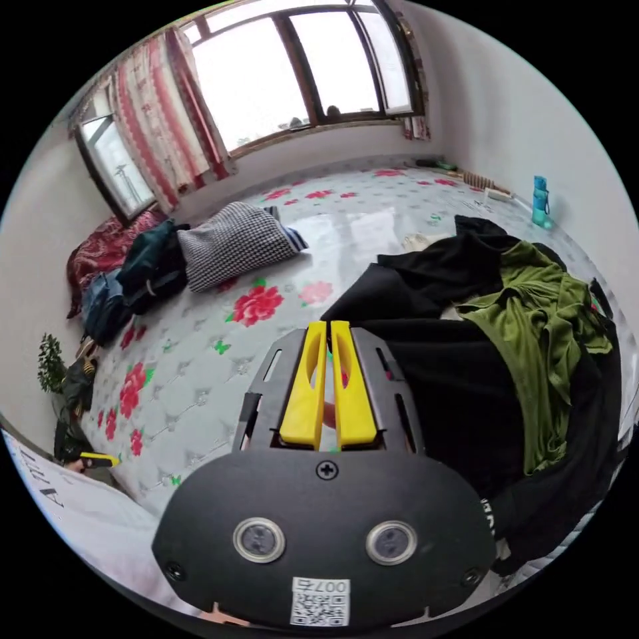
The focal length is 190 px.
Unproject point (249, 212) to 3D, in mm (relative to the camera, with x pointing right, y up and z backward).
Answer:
(-230, 369, -524)

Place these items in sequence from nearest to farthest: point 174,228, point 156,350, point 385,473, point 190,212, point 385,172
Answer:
point 385,473 < point 156,350 < point 174,228 < point 385,172 < point 190,212

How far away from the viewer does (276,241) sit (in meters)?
0.51

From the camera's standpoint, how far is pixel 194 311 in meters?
0.54

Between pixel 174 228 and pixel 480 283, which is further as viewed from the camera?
pixel 174 228

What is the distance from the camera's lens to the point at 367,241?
20.71 inches

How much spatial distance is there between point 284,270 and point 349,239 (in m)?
0.23

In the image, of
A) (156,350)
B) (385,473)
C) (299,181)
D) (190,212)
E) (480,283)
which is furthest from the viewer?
(190,212)

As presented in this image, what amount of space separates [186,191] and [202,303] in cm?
153.7

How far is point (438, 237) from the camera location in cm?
46.8

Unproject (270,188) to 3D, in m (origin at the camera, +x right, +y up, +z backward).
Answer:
(-0.393, 1.099, -1.244)

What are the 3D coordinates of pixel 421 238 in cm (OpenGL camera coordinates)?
(29.5, 24.9, -45.8)

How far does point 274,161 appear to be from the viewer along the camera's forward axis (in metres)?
1.15

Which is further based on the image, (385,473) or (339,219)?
(339,219)

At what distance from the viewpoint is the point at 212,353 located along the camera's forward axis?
41.2 centimetres

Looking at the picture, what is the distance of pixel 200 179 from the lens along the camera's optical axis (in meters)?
1.11

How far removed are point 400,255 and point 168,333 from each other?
0.75 metres

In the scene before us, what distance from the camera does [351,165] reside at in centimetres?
119.0

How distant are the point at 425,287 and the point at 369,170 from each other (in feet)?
4.29

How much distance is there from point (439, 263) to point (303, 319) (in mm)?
334

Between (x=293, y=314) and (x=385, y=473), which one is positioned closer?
(x=385, y=473)

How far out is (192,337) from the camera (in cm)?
46.5

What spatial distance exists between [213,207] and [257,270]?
1.46m
